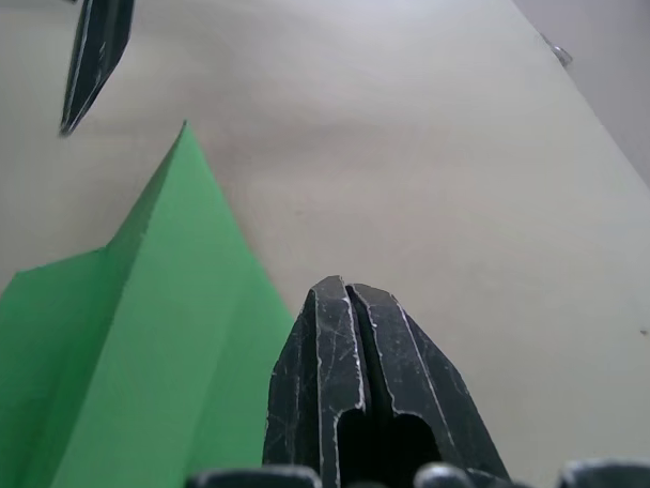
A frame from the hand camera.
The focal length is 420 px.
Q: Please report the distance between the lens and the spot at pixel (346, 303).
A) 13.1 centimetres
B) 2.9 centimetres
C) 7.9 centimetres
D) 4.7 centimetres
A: C
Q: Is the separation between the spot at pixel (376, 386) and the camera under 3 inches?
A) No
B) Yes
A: B
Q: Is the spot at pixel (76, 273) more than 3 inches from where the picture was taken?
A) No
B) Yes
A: B
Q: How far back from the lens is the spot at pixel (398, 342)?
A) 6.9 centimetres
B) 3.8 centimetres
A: A
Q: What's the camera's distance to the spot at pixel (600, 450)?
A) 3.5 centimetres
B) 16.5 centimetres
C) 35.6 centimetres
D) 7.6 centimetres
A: B
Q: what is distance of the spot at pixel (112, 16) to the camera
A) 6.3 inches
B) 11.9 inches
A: A
